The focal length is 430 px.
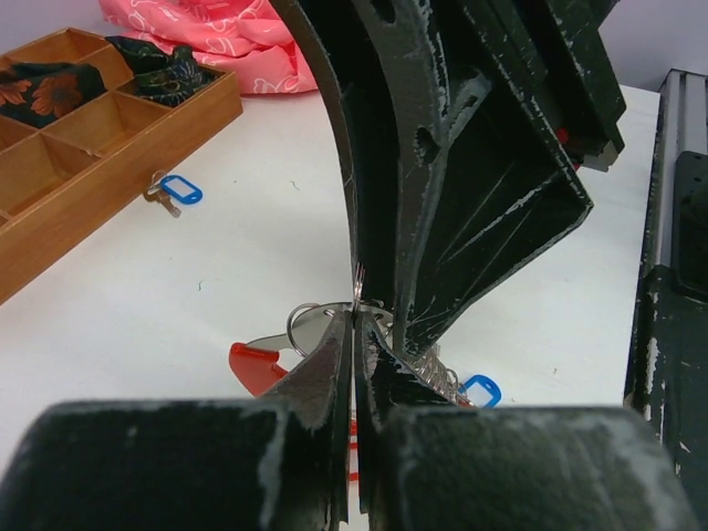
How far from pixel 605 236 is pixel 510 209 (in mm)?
295

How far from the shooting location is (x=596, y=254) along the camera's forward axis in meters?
0.360

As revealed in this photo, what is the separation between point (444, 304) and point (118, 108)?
17.49 inches

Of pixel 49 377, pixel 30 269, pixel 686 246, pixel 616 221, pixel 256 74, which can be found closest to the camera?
pixel 49 377

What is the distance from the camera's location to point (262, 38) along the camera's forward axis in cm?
47.8

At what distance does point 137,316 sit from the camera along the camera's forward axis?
1.037 feet

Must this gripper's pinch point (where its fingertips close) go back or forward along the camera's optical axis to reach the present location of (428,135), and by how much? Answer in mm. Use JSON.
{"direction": "back", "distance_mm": 45}

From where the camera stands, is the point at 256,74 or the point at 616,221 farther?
the point at 256,74

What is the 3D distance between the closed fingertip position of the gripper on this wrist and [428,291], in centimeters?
2.8

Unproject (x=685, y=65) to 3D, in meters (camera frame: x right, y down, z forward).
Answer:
(0.427, -0.262, 0.562)

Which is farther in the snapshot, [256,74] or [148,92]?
[256,74]

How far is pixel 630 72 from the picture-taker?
0.592 meters

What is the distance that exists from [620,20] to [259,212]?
0.536m

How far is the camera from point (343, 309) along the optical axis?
0.485 ft

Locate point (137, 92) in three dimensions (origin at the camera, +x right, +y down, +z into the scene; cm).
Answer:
(-22.4, -17.3, 43.0)

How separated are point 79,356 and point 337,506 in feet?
0.978

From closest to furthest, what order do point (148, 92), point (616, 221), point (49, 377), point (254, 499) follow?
1. point (254, 499)
2. point (49, 377)
3. point (616, 221)
4. point (148, 92)

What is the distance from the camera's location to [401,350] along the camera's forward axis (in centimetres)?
14.6

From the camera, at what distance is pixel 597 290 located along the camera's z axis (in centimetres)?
33.7

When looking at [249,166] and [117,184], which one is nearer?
[117,184]

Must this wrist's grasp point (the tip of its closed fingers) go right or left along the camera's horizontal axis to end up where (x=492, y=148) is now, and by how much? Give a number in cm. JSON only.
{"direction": "right", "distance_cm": 4.1}

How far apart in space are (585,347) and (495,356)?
67 millimetres

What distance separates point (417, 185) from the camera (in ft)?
0.377

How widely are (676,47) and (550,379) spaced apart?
527 millimetres

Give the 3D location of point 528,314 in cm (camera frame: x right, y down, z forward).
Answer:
(12.5, 3.7, 32.1)

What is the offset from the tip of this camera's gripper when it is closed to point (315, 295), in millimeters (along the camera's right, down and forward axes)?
(-32, 5, 181)

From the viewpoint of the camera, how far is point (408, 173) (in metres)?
0.116
